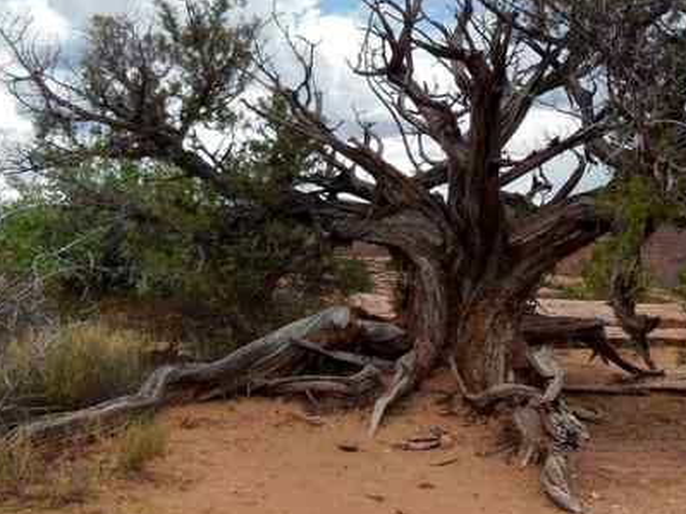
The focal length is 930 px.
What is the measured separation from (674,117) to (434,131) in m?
2.30

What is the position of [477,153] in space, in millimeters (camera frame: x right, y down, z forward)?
(1199, -921, 8227)

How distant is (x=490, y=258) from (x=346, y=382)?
1896mm

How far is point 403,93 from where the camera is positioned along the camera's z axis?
9.14 m

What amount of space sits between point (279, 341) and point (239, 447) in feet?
5.64

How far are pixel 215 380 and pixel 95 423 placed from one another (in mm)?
1489

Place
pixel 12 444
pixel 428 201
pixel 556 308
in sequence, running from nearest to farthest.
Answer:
pixel 12 444
pixel 428 201
pixel 556 308

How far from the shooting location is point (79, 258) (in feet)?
39.0

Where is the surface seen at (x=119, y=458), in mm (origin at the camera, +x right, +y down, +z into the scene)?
(-1608, 1466, 6975)

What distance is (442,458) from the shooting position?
7.66 meters

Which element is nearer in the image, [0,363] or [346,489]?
[346,489]

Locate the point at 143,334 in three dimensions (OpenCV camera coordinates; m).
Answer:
(-2.35, 0.93, 11.42)

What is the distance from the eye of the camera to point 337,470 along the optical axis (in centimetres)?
731

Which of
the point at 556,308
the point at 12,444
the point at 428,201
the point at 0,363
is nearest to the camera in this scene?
the point at 12,444

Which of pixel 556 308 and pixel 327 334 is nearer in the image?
pixel 327 334

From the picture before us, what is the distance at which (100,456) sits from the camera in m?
7.25

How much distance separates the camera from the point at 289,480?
23.1ft

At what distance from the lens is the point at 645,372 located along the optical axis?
1114 cm

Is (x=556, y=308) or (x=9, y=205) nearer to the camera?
(x=9, y=205)

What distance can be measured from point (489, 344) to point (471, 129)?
93.4 inches

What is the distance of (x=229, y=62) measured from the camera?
10.9 meters

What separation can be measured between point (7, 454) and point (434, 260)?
14.7 ft

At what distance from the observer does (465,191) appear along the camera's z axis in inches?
350
